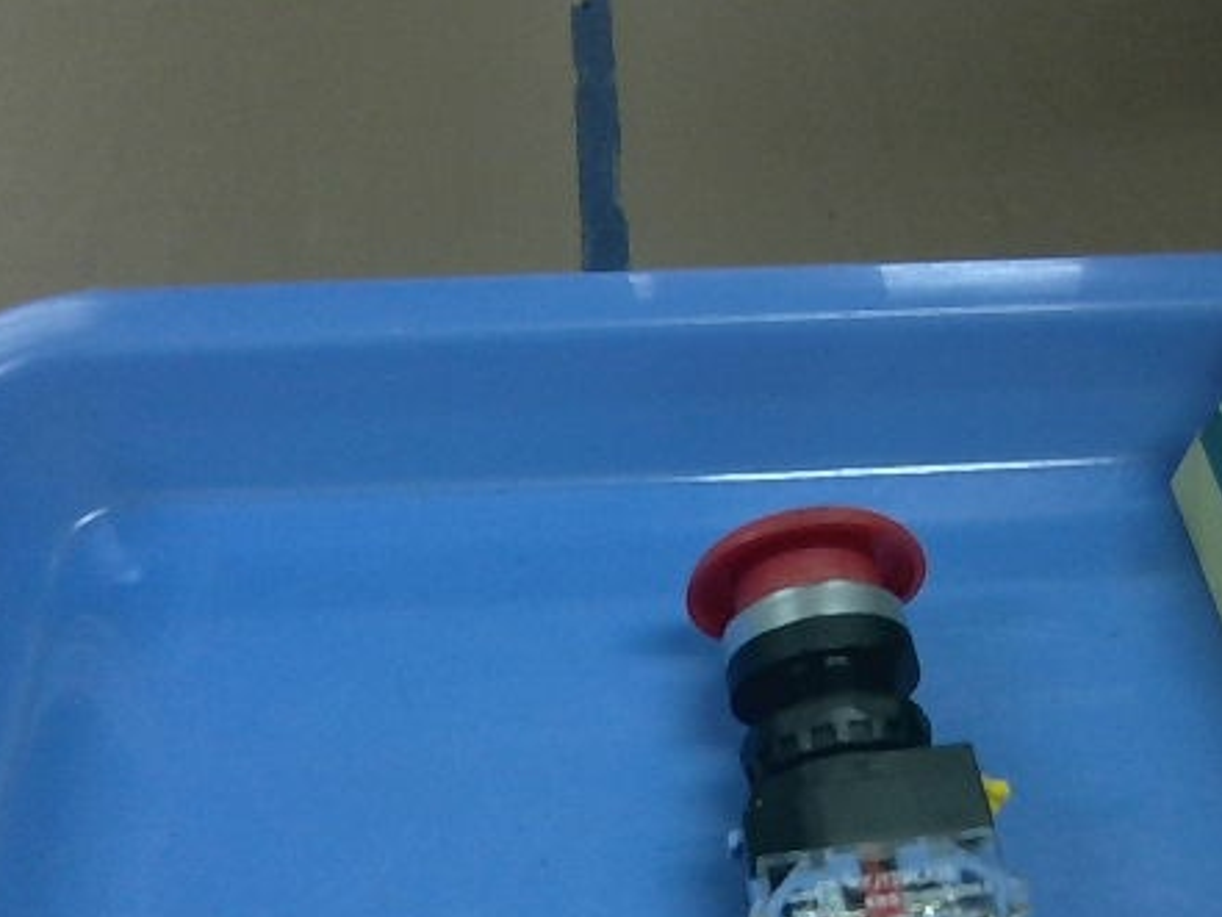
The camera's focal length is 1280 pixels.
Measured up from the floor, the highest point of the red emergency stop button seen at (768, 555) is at 37 millimetres.
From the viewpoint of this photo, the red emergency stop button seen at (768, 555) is 188 millimetres away.
